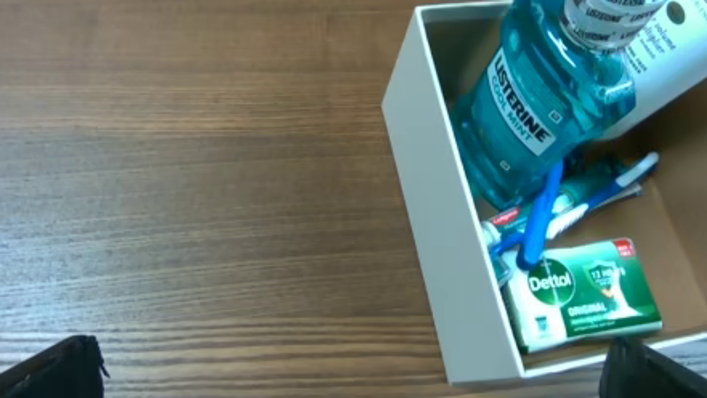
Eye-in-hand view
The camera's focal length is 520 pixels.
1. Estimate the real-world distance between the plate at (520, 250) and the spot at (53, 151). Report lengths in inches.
Not found.
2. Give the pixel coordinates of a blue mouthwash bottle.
(533, 105)
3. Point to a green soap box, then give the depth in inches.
(582, 296), 11.7 in
